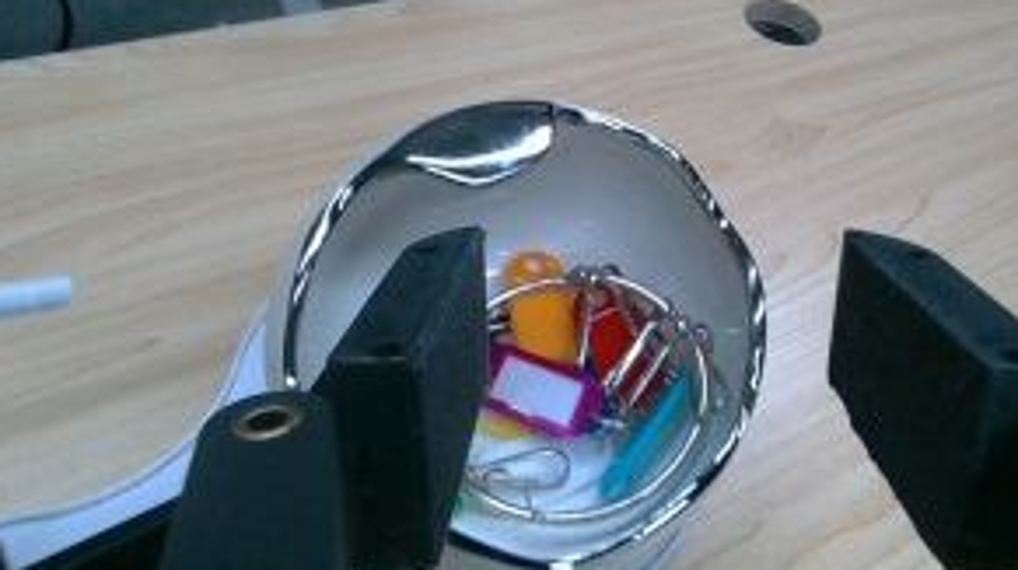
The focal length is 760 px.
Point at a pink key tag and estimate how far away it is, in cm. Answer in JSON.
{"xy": [543, 393], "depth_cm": 24.2}
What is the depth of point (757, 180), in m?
0.375
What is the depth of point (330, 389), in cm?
7.3
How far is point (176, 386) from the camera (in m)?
0.262
